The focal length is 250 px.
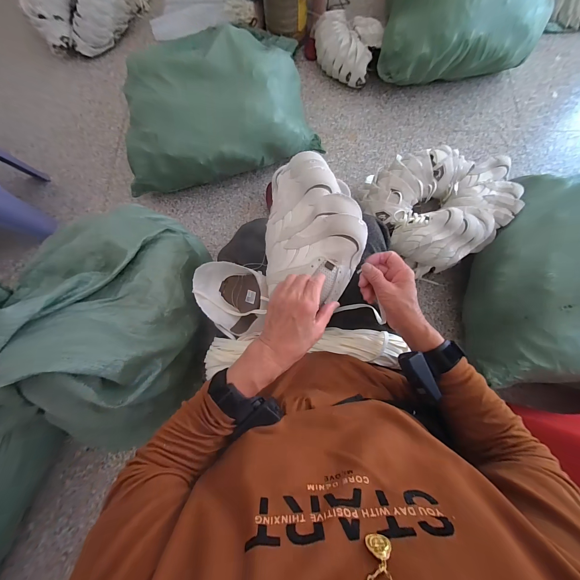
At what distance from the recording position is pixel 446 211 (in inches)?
27.58

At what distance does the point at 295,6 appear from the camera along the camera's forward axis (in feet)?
3.442

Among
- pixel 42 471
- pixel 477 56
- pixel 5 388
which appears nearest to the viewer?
pixel 5 388

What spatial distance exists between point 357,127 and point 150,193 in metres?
0.959

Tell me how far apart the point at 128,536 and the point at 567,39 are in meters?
2.177

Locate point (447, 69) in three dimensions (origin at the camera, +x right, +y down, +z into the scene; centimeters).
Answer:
(61.3, -85.8, 96.5)

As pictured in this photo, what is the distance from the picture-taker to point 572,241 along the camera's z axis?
0.646m

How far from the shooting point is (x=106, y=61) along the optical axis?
1189 mm

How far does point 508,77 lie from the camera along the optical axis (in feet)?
3.664

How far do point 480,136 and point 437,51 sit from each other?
0.378 m

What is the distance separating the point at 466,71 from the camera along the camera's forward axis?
3.282 ft

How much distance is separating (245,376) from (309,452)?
0.373ft

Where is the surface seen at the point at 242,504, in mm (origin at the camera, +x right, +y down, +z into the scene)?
(-43, 194, 224)

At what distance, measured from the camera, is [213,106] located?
2.566 feet

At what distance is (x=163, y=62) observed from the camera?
0.746 metres

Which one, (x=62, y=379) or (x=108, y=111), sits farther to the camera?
(x=108, y=111)

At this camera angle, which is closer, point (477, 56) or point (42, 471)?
point (42, 471)

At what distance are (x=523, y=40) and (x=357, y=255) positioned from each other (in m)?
1.236

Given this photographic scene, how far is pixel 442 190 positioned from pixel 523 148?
63.4 centimetres

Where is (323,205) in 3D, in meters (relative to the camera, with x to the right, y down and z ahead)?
(0.055, -0.138, 0.406)

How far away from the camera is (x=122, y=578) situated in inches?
7.02

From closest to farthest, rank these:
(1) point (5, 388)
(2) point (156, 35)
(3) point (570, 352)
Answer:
(1) point (5, 388)
(3) point (570, 352)
(2) point (156, 35)

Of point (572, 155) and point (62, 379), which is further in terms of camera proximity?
point (572, 155)
